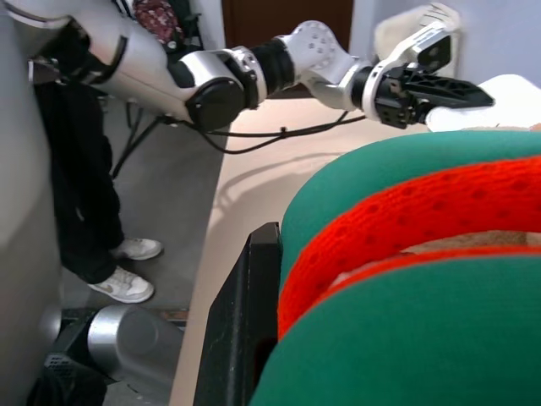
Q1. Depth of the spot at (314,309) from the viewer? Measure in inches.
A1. It's about 2.1 in away.

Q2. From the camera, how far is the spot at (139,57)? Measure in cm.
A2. Approximately 26.6 cm.

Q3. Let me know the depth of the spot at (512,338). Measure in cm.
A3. Its depth is about 4.1 cm.

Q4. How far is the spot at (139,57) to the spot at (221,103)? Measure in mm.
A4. Best guess: 79 mm.

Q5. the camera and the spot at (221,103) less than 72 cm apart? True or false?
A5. True.

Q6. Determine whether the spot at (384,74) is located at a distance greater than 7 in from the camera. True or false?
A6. True.

